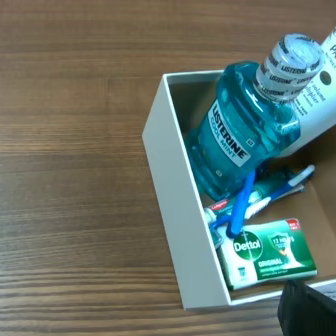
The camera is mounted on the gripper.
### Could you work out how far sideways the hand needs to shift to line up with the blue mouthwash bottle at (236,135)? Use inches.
3.4 in right

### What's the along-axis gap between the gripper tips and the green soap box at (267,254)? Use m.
0.165 m

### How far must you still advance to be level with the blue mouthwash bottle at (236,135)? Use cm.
17.2 cm

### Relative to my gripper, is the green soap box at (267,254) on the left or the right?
Right

